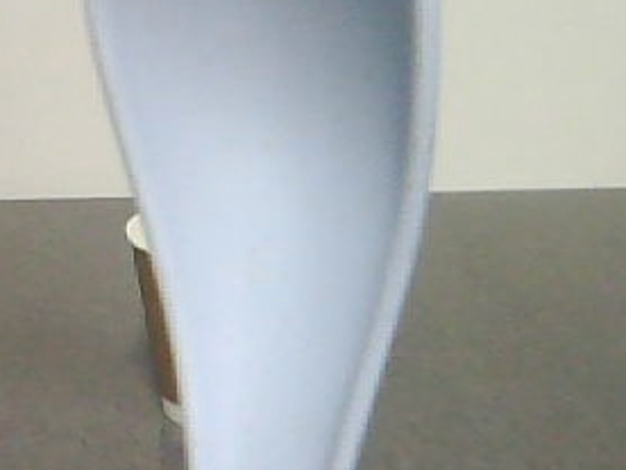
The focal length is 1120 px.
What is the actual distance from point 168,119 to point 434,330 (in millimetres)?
747

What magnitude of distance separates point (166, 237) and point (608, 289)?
844 millimetres

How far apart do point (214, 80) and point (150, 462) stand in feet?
1.98

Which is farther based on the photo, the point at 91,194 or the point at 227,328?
the point at 91,194

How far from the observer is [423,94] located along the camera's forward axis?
0.12 metres

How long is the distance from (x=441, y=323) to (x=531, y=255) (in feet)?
0.50

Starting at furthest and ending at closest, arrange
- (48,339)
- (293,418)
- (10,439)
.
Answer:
(48,339), (10,439), (293,418)

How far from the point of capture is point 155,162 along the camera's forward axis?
0.408 feet

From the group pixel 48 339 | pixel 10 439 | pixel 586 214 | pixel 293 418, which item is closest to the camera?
pixel 293 418

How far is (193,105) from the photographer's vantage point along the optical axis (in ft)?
0.41

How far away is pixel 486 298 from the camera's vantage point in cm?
90.8

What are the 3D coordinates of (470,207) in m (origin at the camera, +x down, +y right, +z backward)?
(-0.025, 0.150, -1.085)

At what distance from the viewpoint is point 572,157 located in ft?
3.67

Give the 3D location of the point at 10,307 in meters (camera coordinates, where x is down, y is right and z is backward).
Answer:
(0.059, -0.244, -0.893)

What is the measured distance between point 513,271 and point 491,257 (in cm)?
3.1

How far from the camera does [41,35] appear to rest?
3.456ft

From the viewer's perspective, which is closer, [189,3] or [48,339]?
[189,3]

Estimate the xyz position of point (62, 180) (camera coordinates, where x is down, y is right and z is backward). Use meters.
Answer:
(-0.054, -0.250, -1.111)

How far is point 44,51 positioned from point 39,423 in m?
0.45

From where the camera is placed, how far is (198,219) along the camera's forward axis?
0.12 metres

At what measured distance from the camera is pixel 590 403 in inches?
30.01

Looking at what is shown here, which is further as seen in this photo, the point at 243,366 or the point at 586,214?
the point at 586,214

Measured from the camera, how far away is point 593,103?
3.606 ft
